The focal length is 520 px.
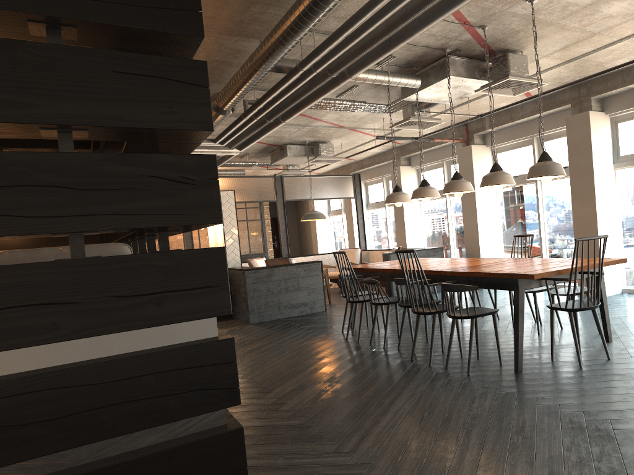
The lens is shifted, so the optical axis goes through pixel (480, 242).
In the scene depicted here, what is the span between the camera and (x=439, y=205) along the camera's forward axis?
11496 millimetres

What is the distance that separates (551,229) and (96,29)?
7.39 metres

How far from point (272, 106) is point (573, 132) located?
410 centimetres

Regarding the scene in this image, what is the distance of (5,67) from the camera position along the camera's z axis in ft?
5.76

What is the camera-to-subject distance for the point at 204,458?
210 centimetres

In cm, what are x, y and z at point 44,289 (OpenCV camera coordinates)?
(-153, 17, 181)

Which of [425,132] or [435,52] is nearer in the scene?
[435,52]

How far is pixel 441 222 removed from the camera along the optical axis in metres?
11.5

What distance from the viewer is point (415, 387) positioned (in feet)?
12.9

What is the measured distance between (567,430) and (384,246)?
11.3m

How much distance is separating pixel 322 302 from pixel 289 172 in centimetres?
457

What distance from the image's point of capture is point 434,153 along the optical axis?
36.6ft

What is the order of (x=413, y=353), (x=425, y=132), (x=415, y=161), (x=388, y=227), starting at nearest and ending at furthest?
(x=413, y=353), (x=425, y=132), (x=415, y=161), (x=388, y=227)

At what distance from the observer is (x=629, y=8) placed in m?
4.84

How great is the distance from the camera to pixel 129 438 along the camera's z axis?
6.53ft

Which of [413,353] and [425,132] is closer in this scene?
[413,353]

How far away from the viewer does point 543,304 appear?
7218mm

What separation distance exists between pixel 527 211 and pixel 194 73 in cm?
745

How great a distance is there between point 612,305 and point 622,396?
11.2 ft

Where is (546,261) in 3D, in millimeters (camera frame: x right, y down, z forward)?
(627, 183, 4883)

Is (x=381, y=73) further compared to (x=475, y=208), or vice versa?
(x=475, y=208)

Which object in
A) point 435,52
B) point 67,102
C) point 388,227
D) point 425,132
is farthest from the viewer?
point 388,227

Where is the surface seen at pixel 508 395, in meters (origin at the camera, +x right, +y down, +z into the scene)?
(0.20, 1.06, 3.57)
